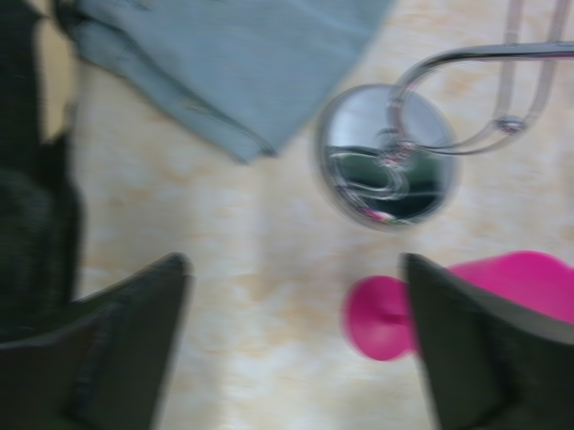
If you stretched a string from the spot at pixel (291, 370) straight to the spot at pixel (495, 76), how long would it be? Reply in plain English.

0.395 meters or so.

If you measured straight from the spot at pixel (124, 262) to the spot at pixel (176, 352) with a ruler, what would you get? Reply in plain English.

I get 0.082 meters.

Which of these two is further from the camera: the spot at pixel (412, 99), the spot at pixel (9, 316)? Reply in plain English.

That would be the spot at pixel (412, 99).

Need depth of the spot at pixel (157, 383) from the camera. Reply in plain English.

Close to 0.117 meters.

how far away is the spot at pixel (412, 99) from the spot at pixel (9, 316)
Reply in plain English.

They're about 0.363 meters apart.

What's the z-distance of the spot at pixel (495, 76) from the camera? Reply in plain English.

Close to 0.419 meters.

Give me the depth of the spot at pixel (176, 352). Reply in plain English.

I'd estimate 0.286 meters.

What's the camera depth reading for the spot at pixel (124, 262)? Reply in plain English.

0.291 meters or so.

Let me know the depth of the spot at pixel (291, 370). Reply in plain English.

The spot at pixel (291, 370) sits about 0.302 meters away.

